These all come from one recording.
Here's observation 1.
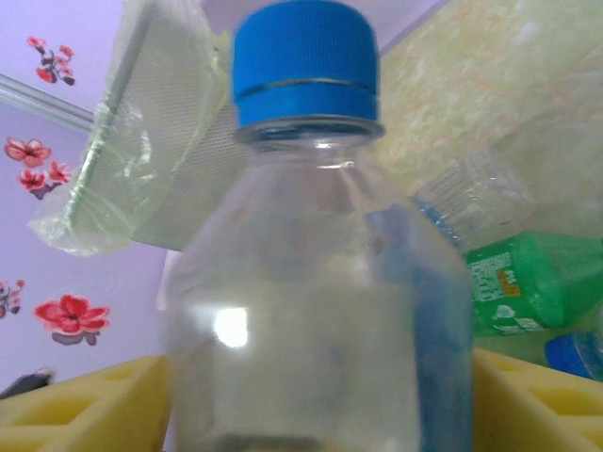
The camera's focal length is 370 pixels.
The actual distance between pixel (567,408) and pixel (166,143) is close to 30.2 centimetres.
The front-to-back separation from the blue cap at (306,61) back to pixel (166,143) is 23.1 centimetres.
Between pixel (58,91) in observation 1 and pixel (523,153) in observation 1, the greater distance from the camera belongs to pixel (58,91) in observation 1.
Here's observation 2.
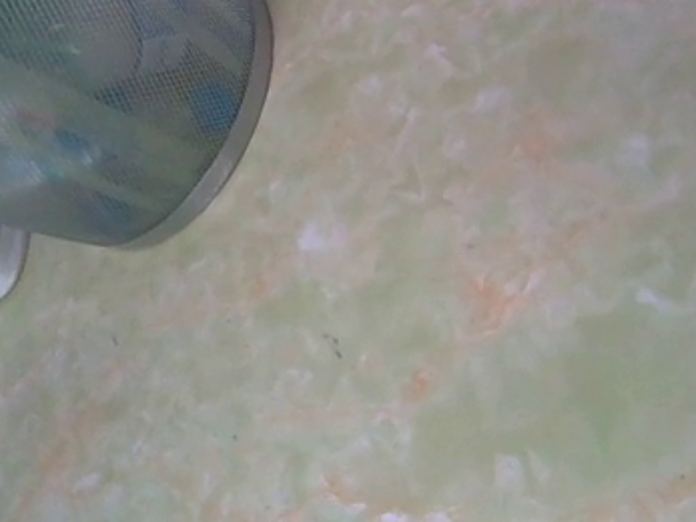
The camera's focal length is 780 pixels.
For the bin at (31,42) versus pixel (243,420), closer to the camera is the bin at (31,42).
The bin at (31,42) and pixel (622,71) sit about 27.0 centimetres from each other.
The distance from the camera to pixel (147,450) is 46.4 centimetres.
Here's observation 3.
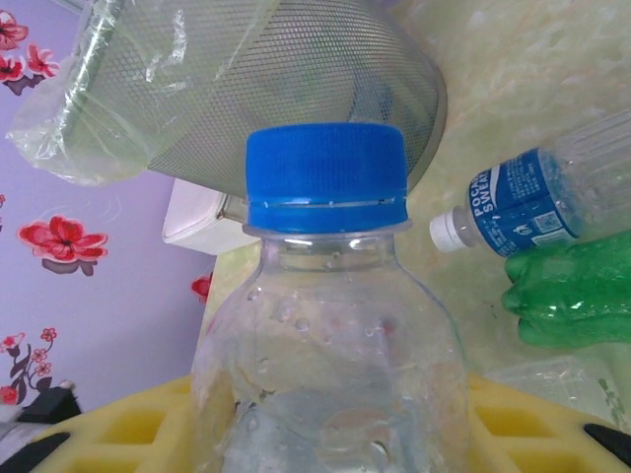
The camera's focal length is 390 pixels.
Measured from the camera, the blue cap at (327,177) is 6.5 centimetres away.
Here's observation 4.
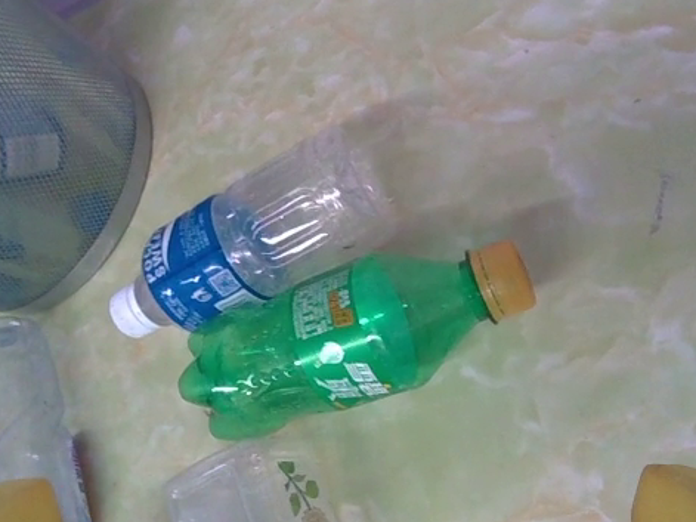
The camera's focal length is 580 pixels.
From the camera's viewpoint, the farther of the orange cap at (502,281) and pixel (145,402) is pixel (145,402).
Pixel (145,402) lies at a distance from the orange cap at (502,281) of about 23.4 centimetres.
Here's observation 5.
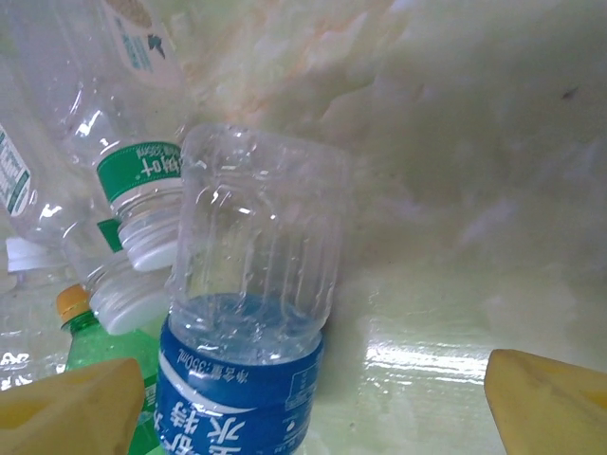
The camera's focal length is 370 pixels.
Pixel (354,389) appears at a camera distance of 16.1 centimetres.
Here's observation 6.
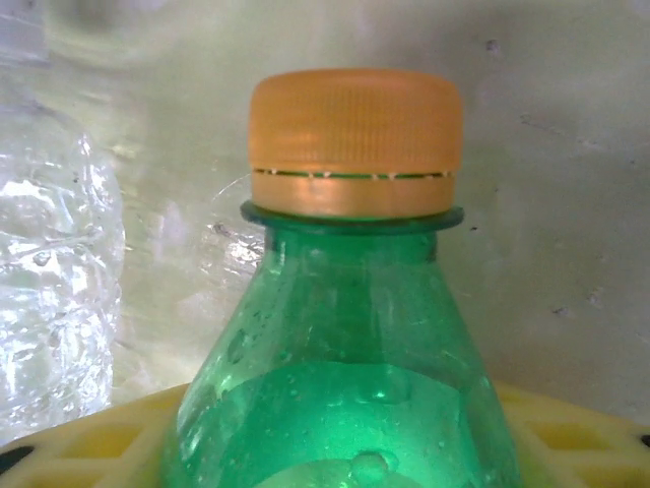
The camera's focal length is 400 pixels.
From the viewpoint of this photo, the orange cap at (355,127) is 6.1 centimetres away.
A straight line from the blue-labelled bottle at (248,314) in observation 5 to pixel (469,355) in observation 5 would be 8.4 centimetres long.
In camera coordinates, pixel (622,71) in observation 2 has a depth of 32.8 centimetres.
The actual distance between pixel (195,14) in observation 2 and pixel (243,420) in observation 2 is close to 22.5 centimetres.
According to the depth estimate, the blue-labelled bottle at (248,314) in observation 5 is 13.6 centimetres from the camera.
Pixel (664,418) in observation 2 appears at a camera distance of 28.6 centimetres.
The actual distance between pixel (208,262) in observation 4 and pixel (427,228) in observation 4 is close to 11.0 centimetres.
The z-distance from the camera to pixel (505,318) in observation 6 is 8.6 centimetres.
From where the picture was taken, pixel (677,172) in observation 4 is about 24.7 centimetres away.
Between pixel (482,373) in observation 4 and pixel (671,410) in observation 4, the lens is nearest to pixel (671,410) in observation 4.
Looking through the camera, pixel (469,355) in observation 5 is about 13.7 centimetres away.
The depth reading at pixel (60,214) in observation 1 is 32.2 centimetres.
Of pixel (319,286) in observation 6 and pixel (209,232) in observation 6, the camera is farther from pixel (209,232) in observation 6.
